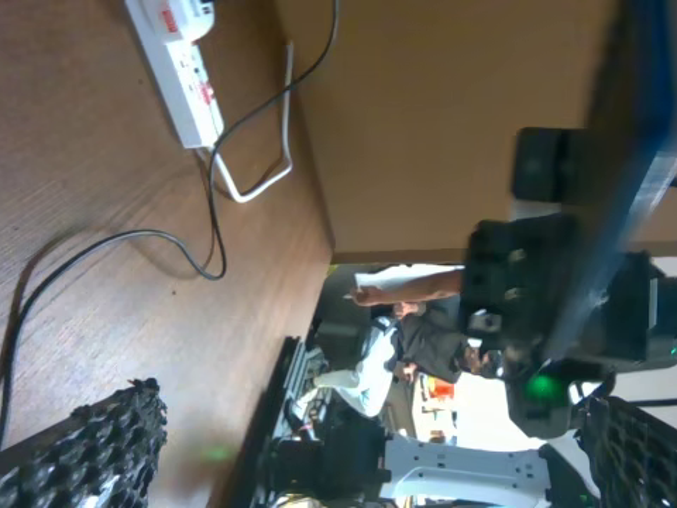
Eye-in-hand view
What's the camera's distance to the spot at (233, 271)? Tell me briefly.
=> The z-distance from the camera to the spot at (233, 271) is 581 mm.
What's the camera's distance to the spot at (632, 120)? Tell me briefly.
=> The z-distance from the camera to the spot at (632, 120) is 92 mm.
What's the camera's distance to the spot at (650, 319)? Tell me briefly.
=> The z-distance from the camera to the spot at (650, 319) is 227 mm.
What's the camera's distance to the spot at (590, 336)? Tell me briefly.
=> The z-distance from the camera to the spot at (590, 336) is 229 mm.
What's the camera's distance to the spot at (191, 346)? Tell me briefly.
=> The z-distance from the camera to the spot at (191, 346) is 484 mm.
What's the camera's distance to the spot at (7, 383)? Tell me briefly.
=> The z-distance from the camera to the spot at (7, 383) is 295 mm.
